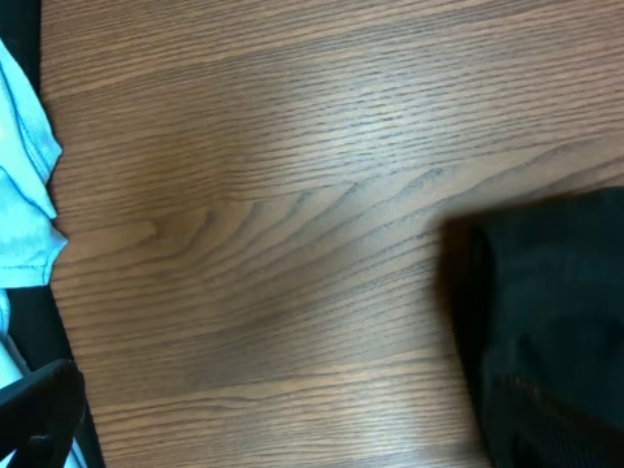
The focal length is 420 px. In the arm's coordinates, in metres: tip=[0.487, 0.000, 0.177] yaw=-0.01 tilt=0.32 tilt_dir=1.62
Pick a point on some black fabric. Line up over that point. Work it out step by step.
Black fabric: pixel (576, 303)
Where the gripper would land: (291, 249)
Gap right in the image ≈ 0.186 m
Gap up in the image ≈ -0.032 m
Image right, in the arm's axes = (cos(yaw), sin(yaw)) = (cos(-0.01), sin(-0.01)) = (1.000, -0.010)
Image up, in the arm's axes = (-sin(yaw), cos(yaw)) = (0.010, 1.000)
Move = gap right × image right + gap up × image up = 0.186 × (1.000, -0.010) + (-0.032) × (0.010, 1.000) = (0.186, -0.034) m
Goal = tip + move = (0.487, 0.000) + (0.186, -0.034) = (0.673, -0.034) m
Distance to move = √(0.186² + (-0.034)²) = 0.189 m
Lined up before moving (within 0.02 m)? 0.189 ≥ 0.02, so no
